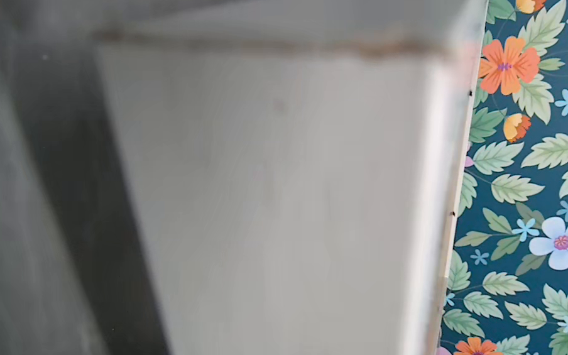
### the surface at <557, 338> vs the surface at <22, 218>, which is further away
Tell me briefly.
The farther one is the surface at <557, 338>.

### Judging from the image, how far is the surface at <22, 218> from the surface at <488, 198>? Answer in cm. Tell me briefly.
Roughly 67.1 centimeters in a straight line.

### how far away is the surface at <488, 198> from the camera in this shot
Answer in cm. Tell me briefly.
63.7 centimeters, roughly.

